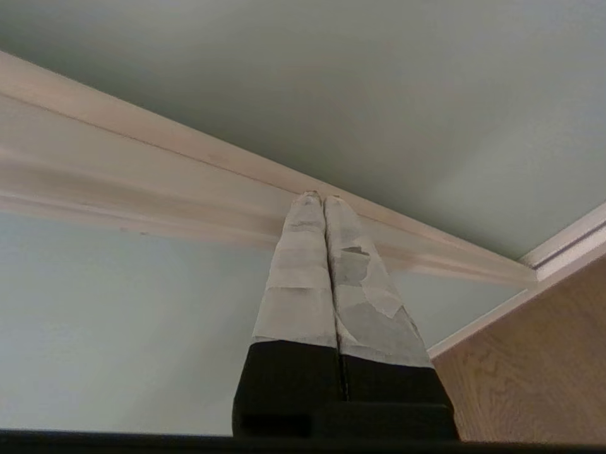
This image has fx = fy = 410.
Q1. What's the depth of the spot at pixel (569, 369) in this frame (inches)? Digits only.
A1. 26.4

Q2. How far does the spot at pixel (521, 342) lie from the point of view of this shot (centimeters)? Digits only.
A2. 71.0

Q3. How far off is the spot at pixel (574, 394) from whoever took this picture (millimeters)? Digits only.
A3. 661

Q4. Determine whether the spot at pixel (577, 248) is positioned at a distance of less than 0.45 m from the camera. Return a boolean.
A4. False

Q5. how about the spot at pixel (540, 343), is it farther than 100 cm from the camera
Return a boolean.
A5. False

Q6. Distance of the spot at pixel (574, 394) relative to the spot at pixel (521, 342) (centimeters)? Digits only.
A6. 10.3

